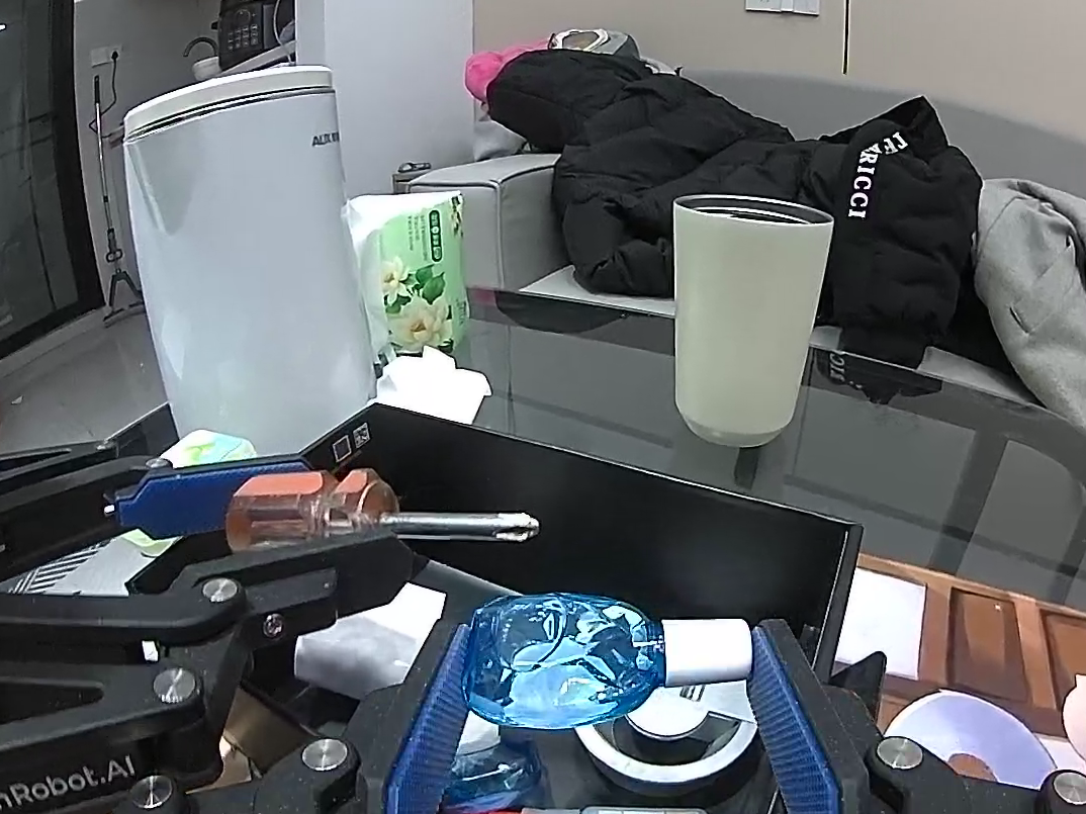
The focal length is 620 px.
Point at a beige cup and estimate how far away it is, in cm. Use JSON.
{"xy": [752, 258], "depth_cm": 27.6}
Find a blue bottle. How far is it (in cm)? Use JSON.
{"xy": [550, 659], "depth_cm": 11.3}
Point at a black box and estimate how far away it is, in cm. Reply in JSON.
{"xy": [668, 546], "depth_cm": 19.3}
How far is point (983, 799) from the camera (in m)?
0.07
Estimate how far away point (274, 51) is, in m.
1.13
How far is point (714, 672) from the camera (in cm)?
11.3
